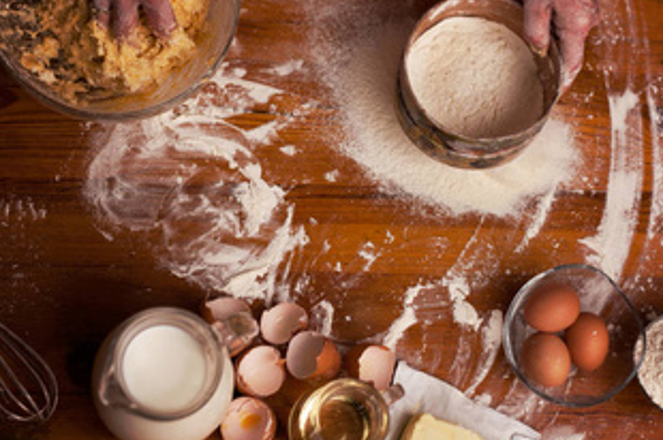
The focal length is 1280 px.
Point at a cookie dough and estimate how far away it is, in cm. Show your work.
Position in the image: (95, 45)
Edges: (39, 30), (199, 41)
Span in the image = √((199 − 39)² + (41 − 30)²) = 160 px
Physical span ≈ 14.0 cm
Depth = focal length × physical span / span in the image = 1280 × 14.0 / 160 = 112.0 cm
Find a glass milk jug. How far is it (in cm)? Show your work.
Position in the image: (167, 376)
Edges: (108, 426), (249, 315)
Span in the image = √((249 − 108)² + (426 − 315)²) = 179 px
Physical span ≈ 15.0 cm
Depth = focal length × physical span / span in the image = 1280 × 15.0 / 179 = 107.3 cm
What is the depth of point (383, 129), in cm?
122.4
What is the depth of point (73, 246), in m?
1.16
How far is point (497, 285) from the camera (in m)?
1.20
